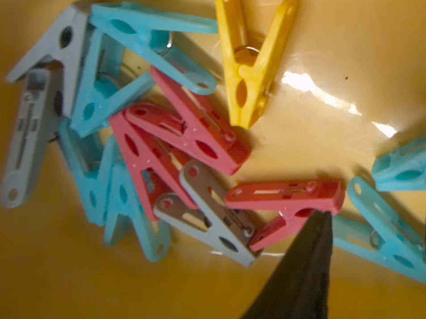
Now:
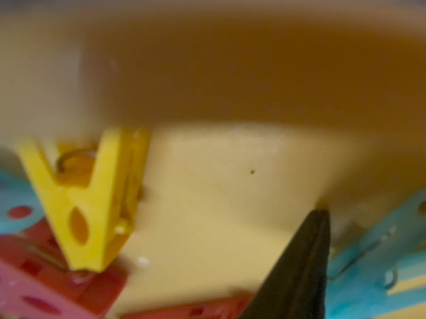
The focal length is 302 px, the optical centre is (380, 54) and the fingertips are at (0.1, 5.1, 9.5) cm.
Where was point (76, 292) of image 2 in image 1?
[226, 145]
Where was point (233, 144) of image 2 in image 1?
[336, 55]
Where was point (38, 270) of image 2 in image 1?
[208, 125]
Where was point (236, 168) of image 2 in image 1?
[336, 74]
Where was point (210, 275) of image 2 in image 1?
[305, 158]
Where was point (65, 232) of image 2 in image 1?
[232, 96]
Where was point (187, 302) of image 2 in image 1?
[287, 178]
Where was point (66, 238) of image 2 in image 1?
[232, 100]
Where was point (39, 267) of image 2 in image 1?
[208, 124]
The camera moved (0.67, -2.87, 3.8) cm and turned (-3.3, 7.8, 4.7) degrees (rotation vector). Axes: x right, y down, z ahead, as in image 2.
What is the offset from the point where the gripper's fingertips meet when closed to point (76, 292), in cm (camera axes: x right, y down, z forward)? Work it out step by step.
Same point in image 1: (226, 145)
Lens distortion: small
Corrected for the turn = (226, 145) rotated by (3.3, -7.8, -4.7) degrees = (182, 148)
Parallax in y = 148 − 292 = -144 px
Pixels from centre = 148 − 54 = 94 px
Depth = (focal length × move down − pixels from centre × move ahead) / parallax = (302 × (-2.87) − 94 × 3.8) / (-144) = (-866.74 − 357.2) / (-144) = -1223.94 / (-144) = 8.5 cm
Right of the camera ≈ -8.6 cm
Down from the camera ≈ 6.3 cm
From the fingertips = (right, down, depth) − fingertips = (-8.6, 6.3, 8.5) − (0.1, 5.1, 9.5) = (-8.7, 1.2, -1.0) cm
Between the fingers? no
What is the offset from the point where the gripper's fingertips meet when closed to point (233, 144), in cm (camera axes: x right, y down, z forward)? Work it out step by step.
Same point in image 1: (336, 55)
Lens distortion: small
Corrected for the turn = (336, 55) rotated by (3.3, -7.8, -4.7) degrees = (292, 43)
Parallax in y = 43 − 144 = -101 px
Pixels from centre = 43 − 54 = -11 px
Depth = (focal length × move down − pixels from centre × move ahead) / parallax = (302 × (-2.87) − (-11) × 3.8) / (-101) = (-866.74 − (-41.8)) / (-101) = -824.94 / (-101) = 8.2 cm
Right of the camera = (x − centre x) × depth / focal length = (233 − 380) × 8.2 / 302 = -4.0 cm
Down from the camera = (y − centre y) × depth / focal length = (144 − 54) × 8.2 / 302 = 2.4 cm
From the fingertips = (right, down, depth) − fingertips = (-4.0, 2.4, 8.2) − (0.1, 5.1, 9.5) = (-4.1, -2.7, -1.3) cm
Between the fingers? no
